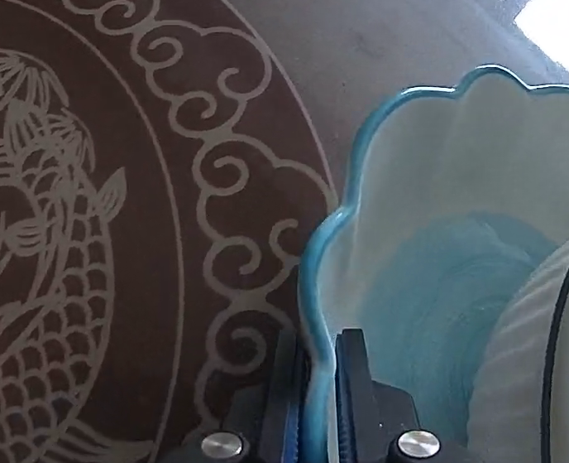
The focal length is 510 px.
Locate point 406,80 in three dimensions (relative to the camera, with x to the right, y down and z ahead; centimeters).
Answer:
(5.0, -6.2, 19.9)

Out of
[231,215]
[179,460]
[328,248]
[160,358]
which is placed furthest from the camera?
[231,215]

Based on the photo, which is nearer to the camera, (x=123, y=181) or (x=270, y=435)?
(x=270, y=435)

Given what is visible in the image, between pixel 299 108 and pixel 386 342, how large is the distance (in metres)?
0.09

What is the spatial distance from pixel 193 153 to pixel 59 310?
6.4 centimetres

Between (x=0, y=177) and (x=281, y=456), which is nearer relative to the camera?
(x=281, y=456)

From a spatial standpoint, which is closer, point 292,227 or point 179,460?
point 179,460

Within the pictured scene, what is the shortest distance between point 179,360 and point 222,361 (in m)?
0.01

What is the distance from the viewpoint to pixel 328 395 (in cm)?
9.2

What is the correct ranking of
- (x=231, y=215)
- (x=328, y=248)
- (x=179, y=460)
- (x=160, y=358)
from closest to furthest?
(x=179, y=460), (x=328, y=248), (x=160, y=358), (x=231, y=215)

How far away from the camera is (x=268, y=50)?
184 mm

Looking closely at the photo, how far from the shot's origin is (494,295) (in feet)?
0.49

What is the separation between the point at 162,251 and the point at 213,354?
3.3 cm

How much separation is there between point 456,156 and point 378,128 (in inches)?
1.22

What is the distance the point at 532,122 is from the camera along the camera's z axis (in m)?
0.14

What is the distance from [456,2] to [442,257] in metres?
0.16

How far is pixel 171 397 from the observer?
13.3 centimetres

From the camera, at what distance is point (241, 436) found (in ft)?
0.26

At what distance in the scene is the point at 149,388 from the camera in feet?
0.43

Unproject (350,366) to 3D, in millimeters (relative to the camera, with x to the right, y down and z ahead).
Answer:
(12, 26, 95)

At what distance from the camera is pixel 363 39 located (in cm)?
20.1

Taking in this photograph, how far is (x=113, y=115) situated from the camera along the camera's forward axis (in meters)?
0.16

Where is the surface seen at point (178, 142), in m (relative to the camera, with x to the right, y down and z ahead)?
(-0.034, -0.028, 0.160)
